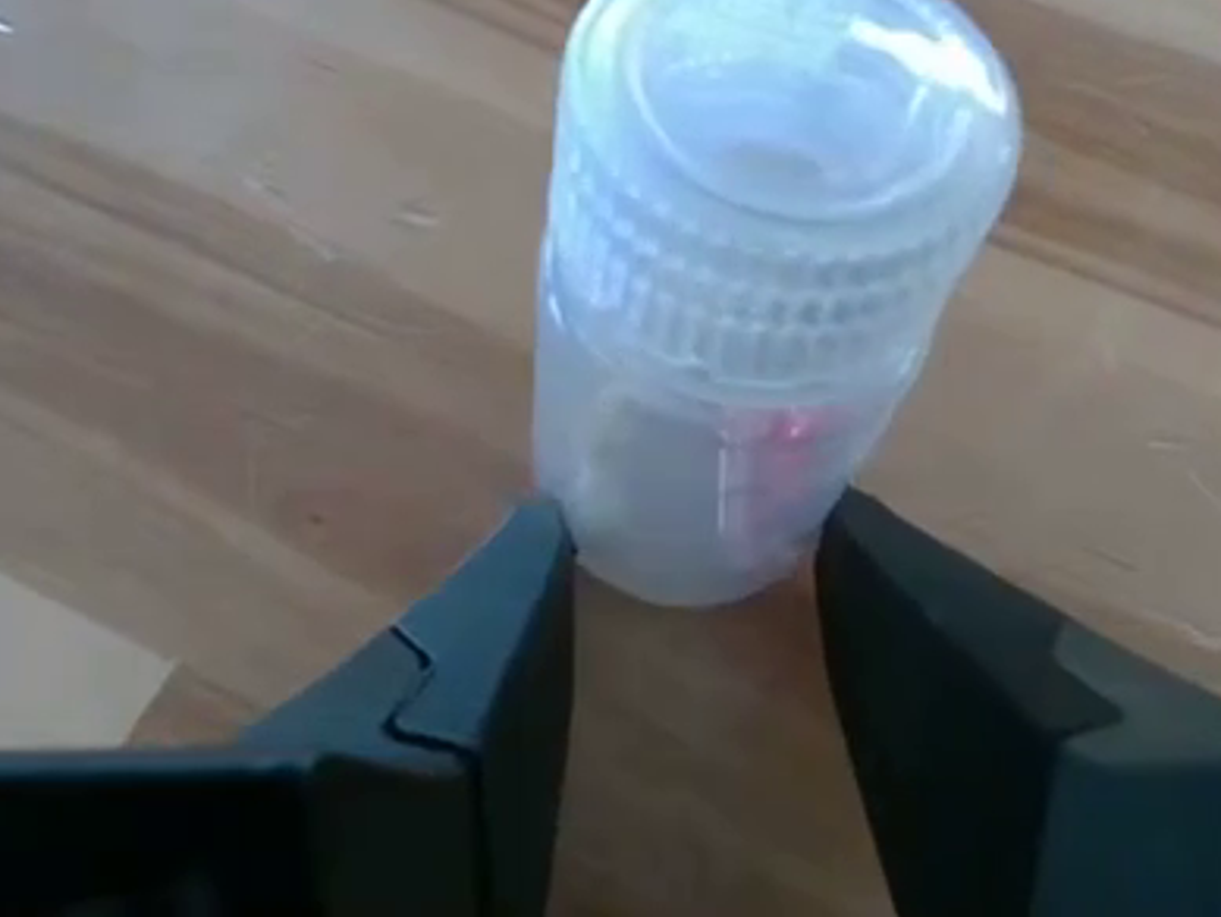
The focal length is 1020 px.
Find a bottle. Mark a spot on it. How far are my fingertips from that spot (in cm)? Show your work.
Where the fingertips would meet: pixel (709, 536), depth ≈ 10.9 cm
Bottle: pixel (789, 120), depth ≈ 7.1 cm
Forward = object depth - fingertip depth = 7.1 - 10.9 = -3.8 cm
Right of the fingertips ≈ 0.2 cm
Down from the fingertips ≈ -3.5 cm
Total distance = √(forward² + right² + down²) = √((-3.8)² + 0.2² + (-3.5)²) = 5.2 cm
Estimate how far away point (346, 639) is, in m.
0.108
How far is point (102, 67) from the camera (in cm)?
15.1
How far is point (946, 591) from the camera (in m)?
0.081
